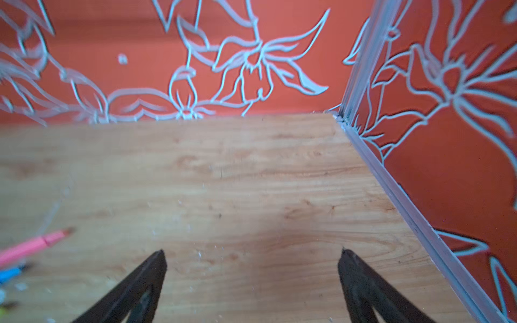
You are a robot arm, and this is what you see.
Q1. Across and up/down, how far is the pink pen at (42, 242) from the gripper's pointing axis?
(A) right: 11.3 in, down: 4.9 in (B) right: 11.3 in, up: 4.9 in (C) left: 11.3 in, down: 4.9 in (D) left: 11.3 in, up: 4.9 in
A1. (C) left: 11.3 in, down: 4.9 in

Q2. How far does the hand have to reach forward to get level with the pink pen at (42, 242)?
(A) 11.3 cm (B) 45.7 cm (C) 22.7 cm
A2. (A) 11.3 cm

